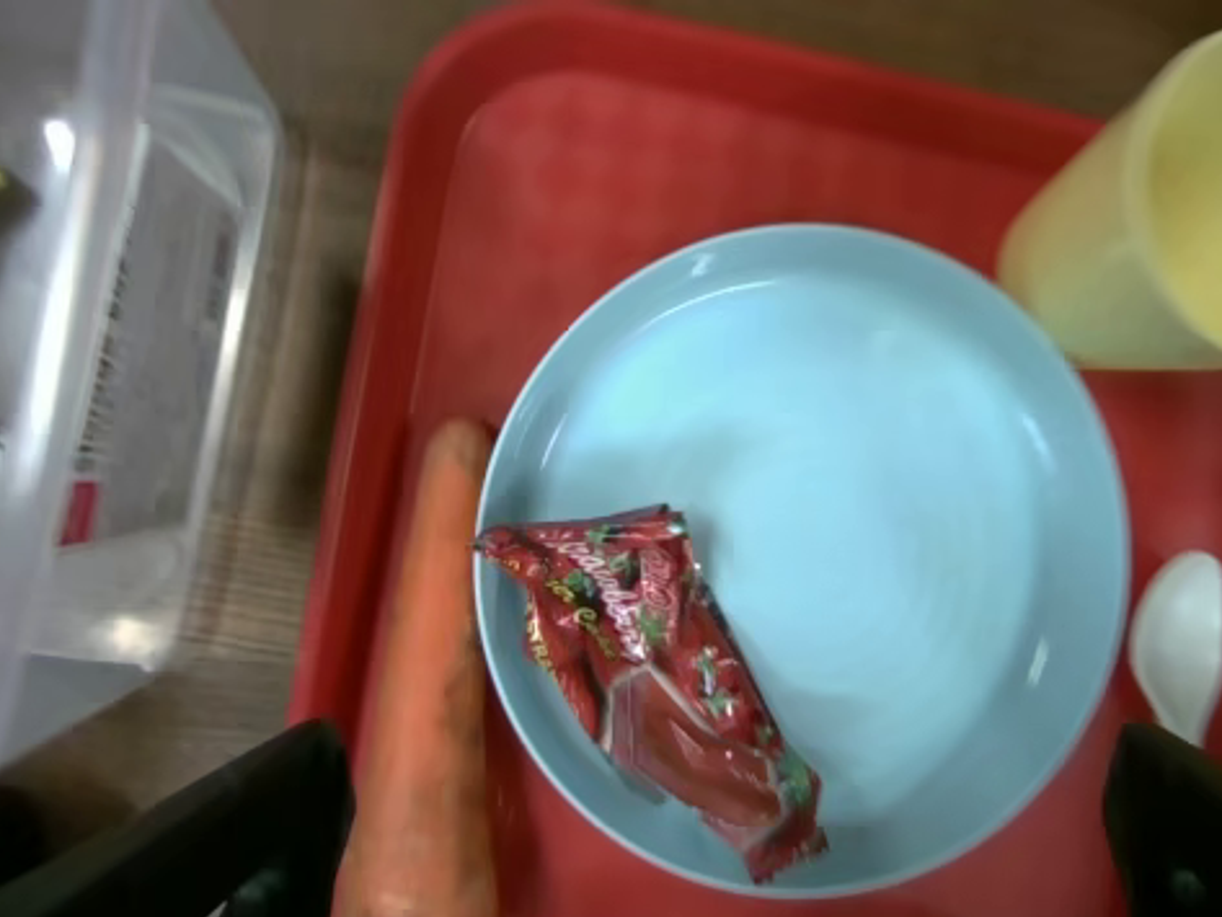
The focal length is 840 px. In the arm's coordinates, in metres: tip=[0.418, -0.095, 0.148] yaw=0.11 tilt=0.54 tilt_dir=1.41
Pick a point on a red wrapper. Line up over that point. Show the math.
Red wrapper: at (660, 683)
Where the gripper would land: (655, 623)
Offset right in the picture: about 0.002 m
Offset up in the picture: about -0.015 m
Picture right, in the arm's axes = (cos(yaw), sin(yaw)) = (cos(0.11), sin(0.11)) = (0.994, 0.110)
Picture up, in the arm's axes = (-sin(yaw), cos(yaw)) = (-0.110, 0.994)
Move = offset right * picture right + offset up * picture up = 0.002 * (0.994, 0.110) + (-0.015) * (-0.110, 0.994) = (0.004, -0.015) m
Goal = tip + move = (0.418, -0.095) + (0.004, -0.015) = (0.422, -0.110) m
Length of the move = sqrt(0.004^2 + (-0.015)^2) = 0.016 m
Lined up to begin with (within 0.02 m)? 0.016 < 0.02, so yes
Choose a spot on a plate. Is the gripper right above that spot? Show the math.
Plate: at (915, 520)
Where the gripper would land: (655, 623)
Offset right in the picture: about 0.080 m
Offset up in the picture: about 0.028 m
Picture right, in the arm's axes = (cos(yaw), sin(yaw)) = (cos(0.11), sin(0.11)) = (0.994, 0.110)
Picture up, in the arm's axes = (-sin(yaw), cos(yaw)) = (-0.110, 0.994)
Move = offset right * picture right + offset up * picture up = 0.080 * (0.994, 0.110) + 0.028 * (-0.110, 0.994) = (0.076, 0.037) m
Goal = tip + move = (0.418, -0.095) + (0.076, 0.037) = (0.494, -0.058) m
Length of the move = sqrt(0.076^2 + 0.037^2) = 0.085 m
Lined up (within 0.02 m)? 0.085 >= 0.02, so no
